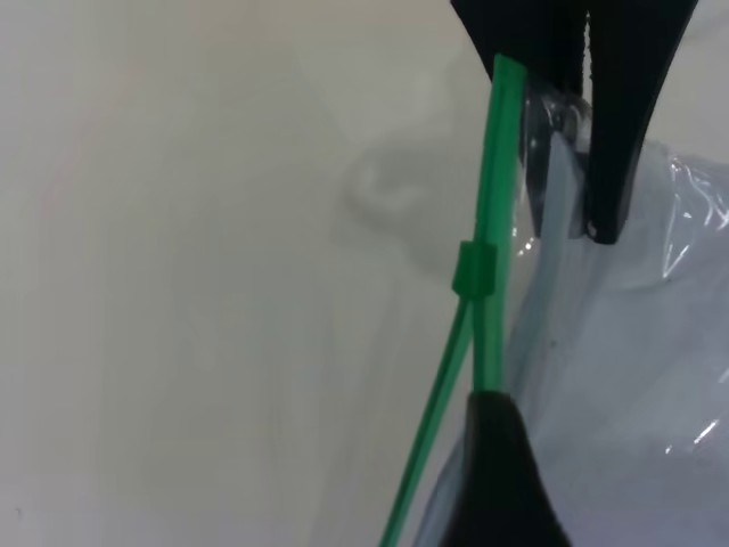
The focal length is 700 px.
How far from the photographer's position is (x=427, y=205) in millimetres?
312

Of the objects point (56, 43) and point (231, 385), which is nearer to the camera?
point (231, 385)

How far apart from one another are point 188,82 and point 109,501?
21.0 centimetres

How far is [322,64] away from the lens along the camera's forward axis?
348mm

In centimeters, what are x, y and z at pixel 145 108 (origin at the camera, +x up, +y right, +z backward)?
(9.1, -11.9, -36.8)

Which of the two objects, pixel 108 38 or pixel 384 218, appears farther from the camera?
pixel 108 38

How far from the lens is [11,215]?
373 millimetres

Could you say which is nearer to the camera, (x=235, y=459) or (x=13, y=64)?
(x=235, y=459)

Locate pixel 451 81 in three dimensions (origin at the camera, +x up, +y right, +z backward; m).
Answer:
(0.094, 0.037, -0.327)

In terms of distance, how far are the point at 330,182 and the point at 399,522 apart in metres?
0.16

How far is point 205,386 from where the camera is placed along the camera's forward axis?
1.065 ft

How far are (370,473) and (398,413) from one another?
28 millimetres

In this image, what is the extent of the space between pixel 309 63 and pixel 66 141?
13.8cm

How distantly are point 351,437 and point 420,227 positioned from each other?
97 millimetres

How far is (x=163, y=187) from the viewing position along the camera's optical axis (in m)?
0.35

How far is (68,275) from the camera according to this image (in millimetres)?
356

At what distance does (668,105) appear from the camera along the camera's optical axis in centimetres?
31.5

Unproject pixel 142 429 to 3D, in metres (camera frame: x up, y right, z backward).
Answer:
(-0.069, -0.107, -0.328)

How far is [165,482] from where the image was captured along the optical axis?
319 millimetres

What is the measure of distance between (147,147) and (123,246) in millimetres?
53

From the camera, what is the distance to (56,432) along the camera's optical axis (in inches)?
13.33
